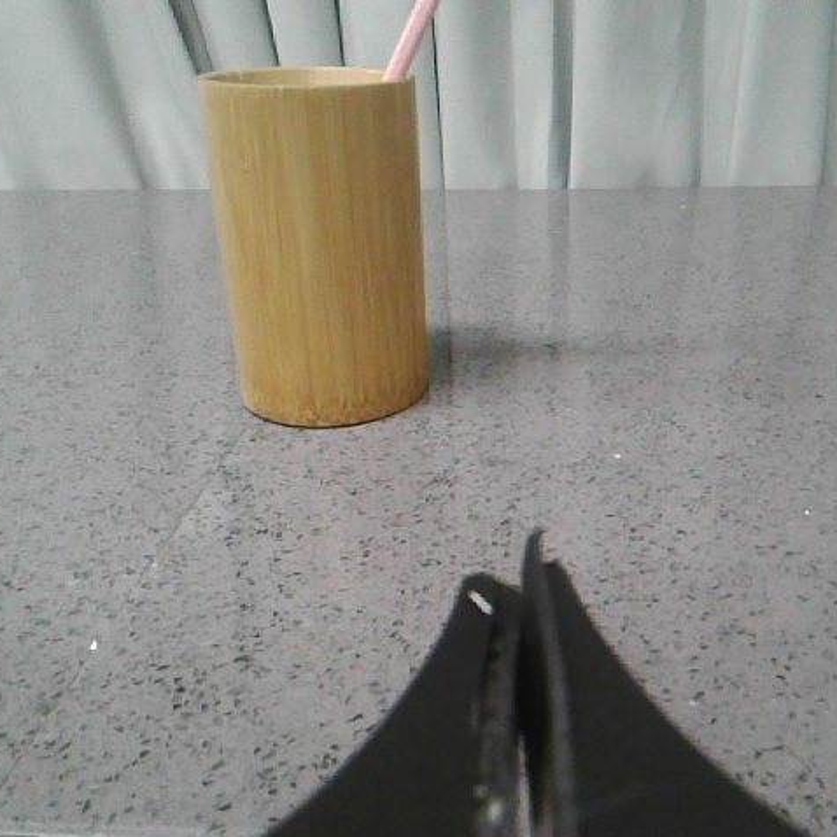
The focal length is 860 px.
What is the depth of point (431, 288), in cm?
51.4
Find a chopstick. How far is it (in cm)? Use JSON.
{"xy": [410, 37], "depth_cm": 31.2}
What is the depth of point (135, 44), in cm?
70.4
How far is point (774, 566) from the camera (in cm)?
26.3
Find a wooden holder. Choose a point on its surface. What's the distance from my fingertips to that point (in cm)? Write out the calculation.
Where the fingertips would meet: pixel (522, 636), depth ≈ 11.7 cm
Wooden holder: pixel (316, 242), depth ≈ 31.4 cm
Forward = object depth - fingertip depth = 31.4 - 11.7 = 19.7 cm
Right of the fingertips ≈ -7.0 cm
Down from the fingertips ≈ -8.9 cm
Straight-line distance = sqrt(forward^2 + right^2 + down^2) = sqrt(19.7^2 + (-7.0)^2 + (-8.9)^2) = 22.7 cm
